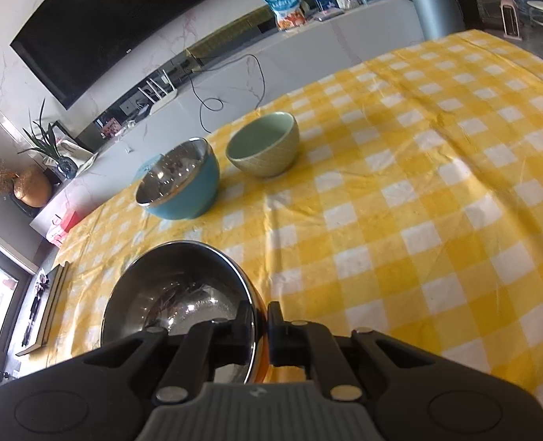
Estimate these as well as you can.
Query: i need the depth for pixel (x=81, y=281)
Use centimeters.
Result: Around 47.4 cm.
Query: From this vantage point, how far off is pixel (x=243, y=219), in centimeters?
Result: Around 35.2 cm.
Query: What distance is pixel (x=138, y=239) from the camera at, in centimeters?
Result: Around 44.7 cm.
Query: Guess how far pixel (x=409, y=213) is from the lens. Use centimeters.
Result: Around 24.9 cm.
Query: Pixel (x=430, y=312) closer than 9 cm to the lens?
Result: No.
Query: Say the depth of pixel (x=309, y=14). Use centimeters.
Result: Around 135.2 cm.
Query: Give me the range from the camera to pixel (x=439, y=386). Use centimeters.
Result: Around 5.2 cm.
